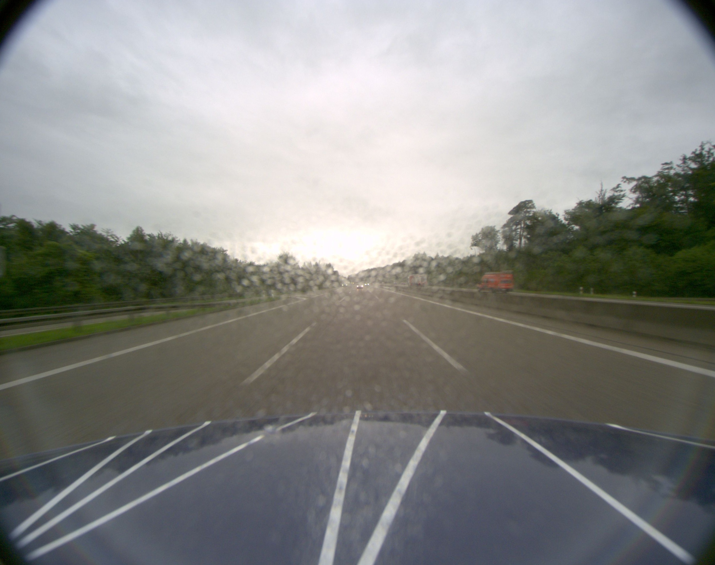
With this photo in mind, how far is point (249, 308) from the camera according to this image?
59.3 feet

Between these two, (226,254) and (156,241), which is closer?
(156,241)

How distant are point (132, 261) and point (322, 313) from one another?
3972 cm

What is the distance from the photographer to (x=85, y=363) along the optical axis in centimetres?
572

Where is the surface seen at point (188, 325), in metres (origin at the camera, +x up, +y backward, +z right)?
(-1.74, -10.80, -7.32)

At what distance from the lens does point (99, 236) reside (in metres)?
36.8

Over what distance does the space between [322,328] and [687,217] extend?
225 feet

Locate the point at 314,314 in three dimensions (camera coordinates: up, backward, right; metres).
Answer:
(-1.58, -13.36, -2.34)

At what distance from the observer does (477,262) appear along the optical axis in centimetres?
7957

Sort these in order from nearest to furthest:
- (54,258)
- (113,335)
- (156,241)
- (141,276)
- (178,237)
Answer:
(113,335)
(54,258)
(141,276)
(156,241)
(178,237)

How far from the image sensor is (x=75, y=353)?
6.62 meters

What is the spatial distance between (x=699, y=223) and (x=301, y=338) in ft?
237

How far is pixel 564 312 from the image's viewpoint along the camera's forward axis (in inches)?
364

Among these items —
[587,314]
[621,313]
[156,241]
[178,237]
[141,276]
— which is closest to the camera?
[621,313]

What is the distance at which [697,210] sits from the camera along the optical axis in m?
49.3

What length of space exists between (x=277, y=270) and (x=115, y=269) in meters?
28.2

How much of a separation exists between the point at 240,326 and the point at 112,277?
35753 mm

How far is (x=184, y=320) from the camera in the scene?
12.4m

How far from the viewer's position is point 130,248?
4559 cm

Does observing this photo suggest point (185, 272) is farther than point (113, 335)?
Yes

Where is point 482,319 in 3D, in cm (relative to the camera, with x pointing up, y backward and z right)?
(-143, -1061, 521)

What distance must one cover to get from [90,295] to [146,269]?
22893 mm

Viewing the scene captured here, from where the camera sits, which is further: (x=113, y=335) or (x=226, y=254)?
(x=226, y=254)
